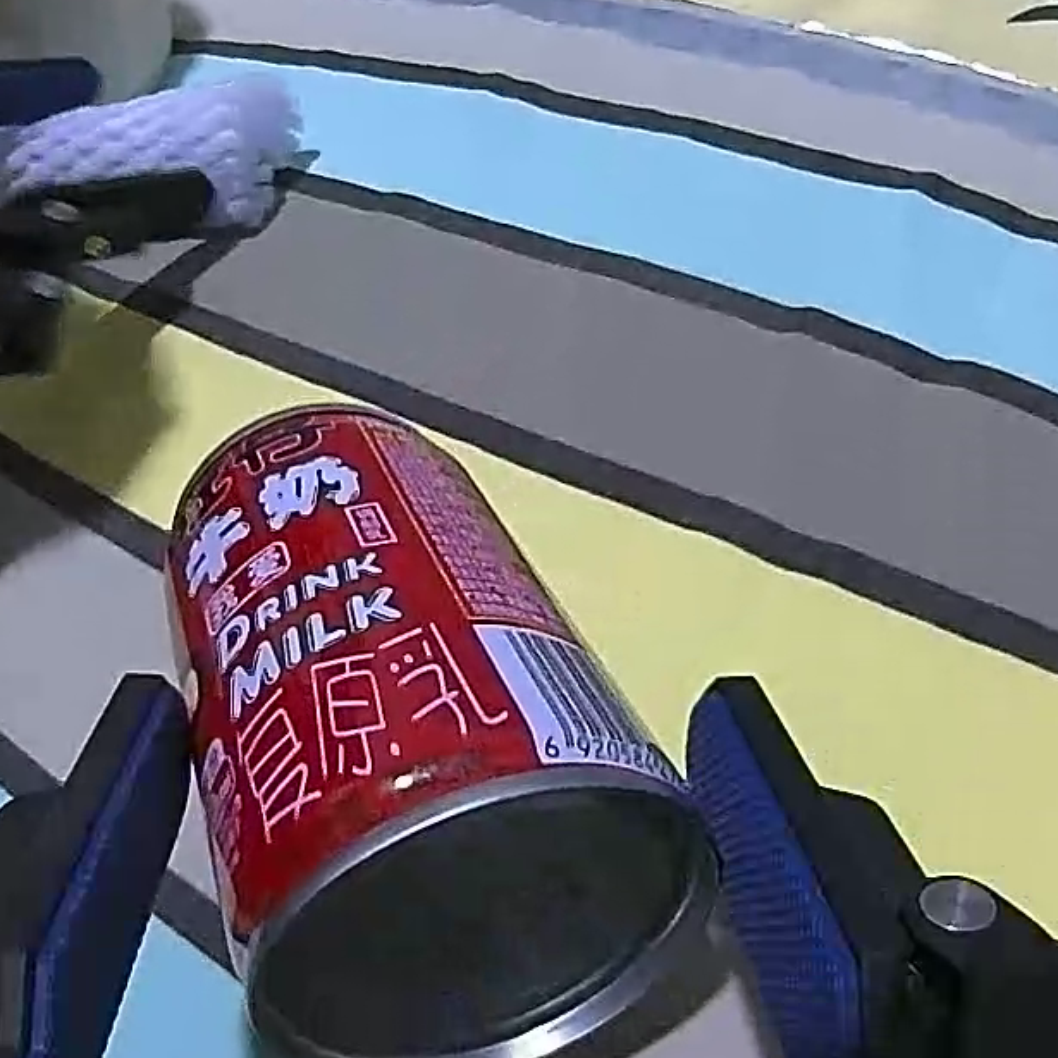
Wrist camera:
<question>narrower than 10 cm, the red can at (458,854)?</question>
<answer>Yes.</answer>
